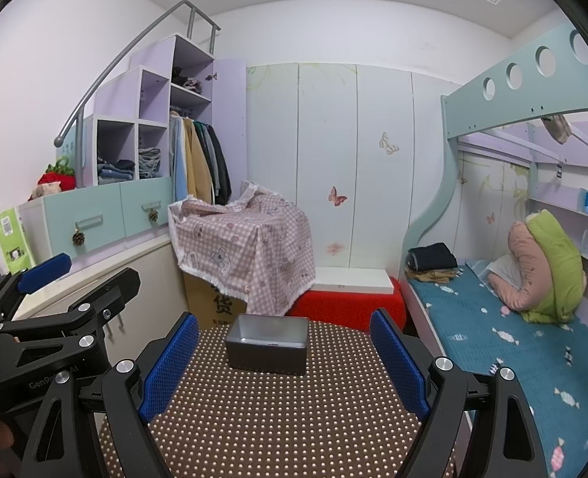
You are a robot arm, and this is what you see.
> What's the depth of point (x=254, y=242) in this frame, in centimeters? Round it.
100 cm
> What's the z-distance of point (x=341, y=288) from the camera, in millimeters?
1484 mm
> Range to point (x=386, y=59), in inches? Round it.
53 in
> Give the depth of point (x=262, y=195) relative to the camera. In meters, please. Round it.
1.61 m
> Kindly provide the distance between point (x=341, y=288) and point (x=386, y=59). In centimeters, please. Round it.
166 cm
